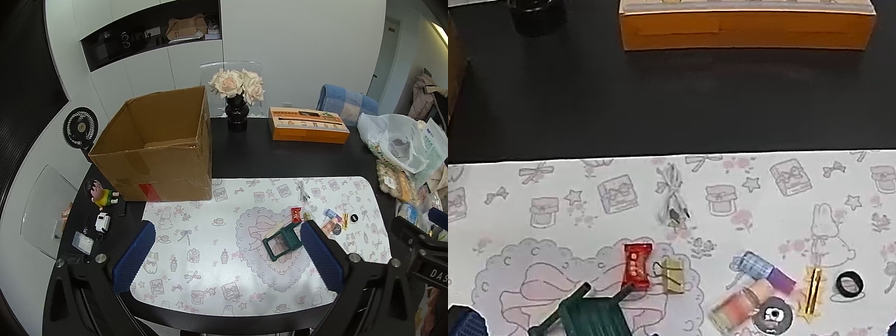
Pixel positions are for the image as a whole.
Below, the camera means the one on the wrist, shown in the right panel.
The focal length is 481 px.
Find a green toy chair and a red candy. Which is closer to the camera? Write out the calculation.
Green toy chair: pixel (593, 333), depth ≈ 39.0 cm
Red candy: pixel (636, 264), depth ≈ 44.8 cm
Compare the depths: 39.0 < 44.8
Closer: green toy chair
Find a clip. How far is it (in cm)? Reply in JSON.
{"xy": [674, 275], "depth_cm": 45.0}
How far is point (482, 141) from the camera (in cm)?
54.5
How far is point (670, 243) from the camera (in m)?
0.476
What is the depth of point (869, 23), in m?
0.601
